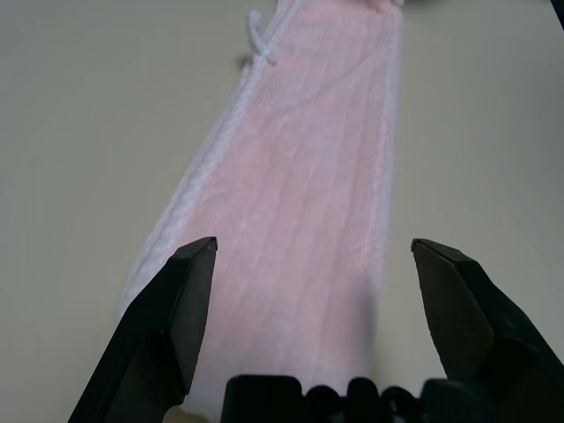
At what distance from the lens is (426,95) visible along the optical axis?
275 mm

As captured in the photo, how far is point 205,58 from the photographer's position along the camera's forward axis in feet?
0.97

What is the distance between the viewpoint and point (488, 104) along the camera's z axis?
0.27 meters

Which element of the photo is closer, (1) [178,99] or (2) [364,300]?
(2) [364,300]

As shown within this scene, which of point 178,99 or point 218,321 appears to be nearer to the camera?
point 218,321

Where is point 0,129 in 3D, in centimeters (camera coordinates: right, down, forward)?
(-19.6, -6.0, 24.1)

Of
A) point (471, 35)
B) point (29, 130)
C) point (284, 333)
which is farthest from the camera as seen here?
point (471, 35)

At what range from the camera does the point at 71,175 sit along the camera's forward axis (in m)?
0.22

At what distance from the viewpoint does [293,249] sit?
0.18 metres

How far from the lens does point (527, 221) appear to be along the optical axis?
0.21 m

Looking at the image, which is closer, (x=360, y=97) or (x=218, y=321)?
(x=218, y=321)

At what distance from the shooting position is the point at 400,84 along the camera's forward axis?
0.28 meters

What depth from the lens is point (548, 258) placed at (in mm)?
192

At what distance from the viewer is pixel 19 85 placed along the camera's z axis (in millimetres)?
269

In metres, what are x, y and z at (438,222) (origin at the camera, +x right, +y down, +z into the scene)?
(0.092, 0.005, 0.204)

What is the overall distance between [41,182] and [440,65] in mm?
318

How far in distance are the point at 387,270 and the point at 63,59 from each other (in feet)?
1.01

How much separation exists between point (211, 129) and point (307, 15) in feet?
0.59

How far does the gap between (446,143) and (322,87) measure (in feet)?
0.32

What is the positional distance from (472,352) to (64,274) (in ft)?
0.61

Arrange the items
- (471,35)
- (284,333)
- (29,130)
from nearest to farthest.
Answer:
(284,333)
(29,130)
(471,35)

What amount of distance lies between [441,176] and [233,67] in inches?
7.35

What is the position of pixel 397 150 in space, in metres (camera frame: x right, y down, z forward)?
(0.079, -0.044, 0.238)
